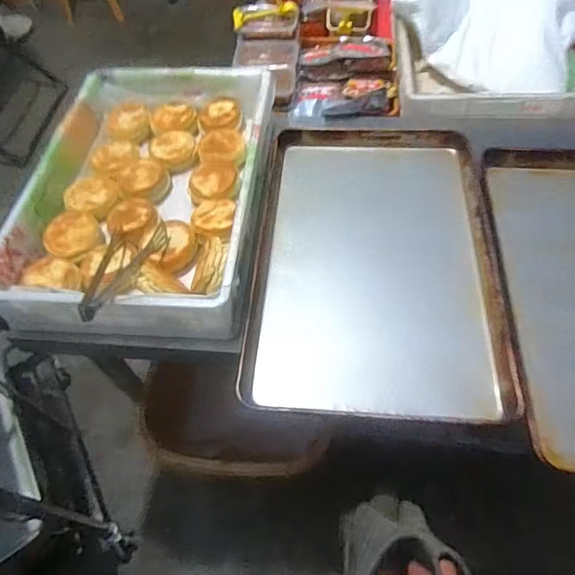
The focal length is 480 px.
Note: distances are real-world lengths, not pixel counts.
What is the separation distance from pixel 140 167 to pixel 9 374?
90.0 cm

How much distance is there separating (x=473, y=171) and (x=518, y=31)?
18.53 inches

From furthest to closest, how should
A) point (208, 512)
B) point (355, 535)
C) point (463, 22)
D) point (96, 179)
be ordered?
point (208, 512) > point (463, 22) > point (96, 179) > point (355, 535)

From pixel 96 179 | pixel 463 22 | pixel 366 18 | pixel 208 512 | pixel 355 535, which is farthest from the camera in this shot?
pixel 208 512

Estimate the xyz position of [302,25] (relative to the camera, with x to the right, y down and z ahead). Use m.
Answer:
(0.046, -0.790, 1.344)

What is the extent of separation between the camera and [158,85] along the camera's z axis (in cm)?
108.4

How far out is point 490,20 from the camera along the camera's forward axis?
112.8 centimetres

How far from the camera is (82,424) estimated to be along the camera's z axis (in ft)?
5.601

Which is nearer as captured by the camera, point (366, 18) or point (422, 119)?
point (422, 119)

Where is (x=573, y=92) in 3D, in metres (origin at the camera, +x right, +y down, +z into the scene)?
(0.653, -0.453, 1.035)

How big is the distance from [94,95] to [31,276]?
1.365 ft

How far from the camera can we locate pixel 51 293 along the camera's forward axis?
30.37 inches

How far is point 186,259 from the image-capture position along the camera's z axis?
84.4cm

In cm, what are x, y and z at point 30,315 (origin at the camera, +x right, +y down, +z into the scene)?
(-39.5, 3.5, 76.0)

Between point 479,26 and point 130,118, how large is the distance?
884 mm

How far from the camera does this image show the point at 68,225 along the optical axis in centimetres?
88.8

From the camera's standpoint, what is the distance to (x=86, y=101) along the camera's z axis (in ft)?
3.223

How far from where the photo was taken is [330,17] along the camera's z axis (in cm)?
133.2

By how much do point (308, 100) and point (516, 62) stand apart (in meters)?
0.520

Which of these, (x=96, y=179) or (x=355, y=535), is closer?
(x=355, y=535)

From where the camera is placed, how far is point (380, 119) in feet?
3.562

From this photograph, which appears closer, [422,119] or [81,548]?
[422,119]

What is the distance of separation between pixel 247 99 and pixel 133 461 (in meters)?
1.099
